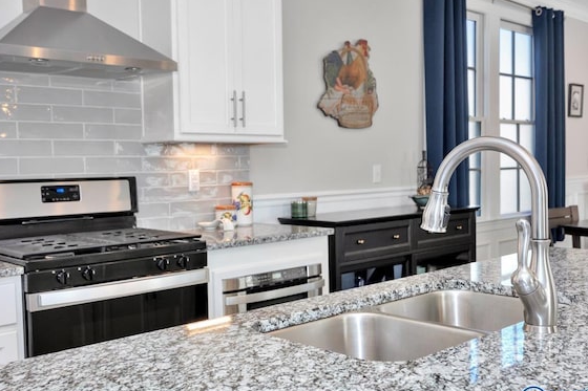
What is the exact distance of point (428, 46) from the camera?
479 centimetres

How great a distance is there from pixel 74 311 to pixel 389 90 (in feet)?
9.65

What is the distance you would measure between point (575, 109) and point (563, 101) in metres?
0.58

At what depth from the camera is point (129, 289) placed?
8.23 feet

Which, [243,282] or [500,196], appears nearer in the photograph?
[243,282]

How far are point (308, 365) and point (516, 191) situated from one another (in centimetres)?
523

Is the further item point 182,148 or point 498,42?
point 498,42

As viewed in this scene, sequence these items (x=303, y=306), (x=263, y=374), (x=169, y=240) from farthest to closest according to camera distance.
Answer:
(x=169, y=240) > (x=303, y=306) > (x=263, y=374)

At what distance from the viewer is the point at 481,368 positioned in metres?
1.09

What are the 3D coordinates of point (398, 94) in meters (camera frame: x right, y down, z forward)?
(0.75, -0.72, 4.72)

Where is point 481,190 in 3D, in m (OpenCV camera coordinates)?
(1.57, -0.04, 5.52)

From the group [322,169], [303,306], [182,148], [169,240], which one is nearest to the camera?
[303,306]

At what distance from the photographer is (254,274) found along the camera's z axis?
3.04 meters

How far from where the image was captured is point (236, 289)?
2.96 metres

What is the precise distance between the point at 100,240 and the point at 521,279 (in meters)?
1.86

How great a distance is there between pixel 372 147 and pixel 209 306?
6.80 feet

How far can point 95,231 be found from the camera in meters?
3.10

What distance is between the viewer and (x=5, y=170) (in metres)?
2.84

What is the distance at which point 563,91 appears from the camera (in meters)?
6.26

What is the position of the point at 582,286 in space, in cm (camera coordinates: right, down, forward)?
(76, 24, 175)

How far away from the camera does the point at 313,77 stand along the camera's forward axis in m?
4.10

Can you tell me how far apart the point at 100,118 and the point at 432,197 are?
7.40 ft

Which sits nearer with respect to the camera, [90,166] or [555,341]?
[555,341]
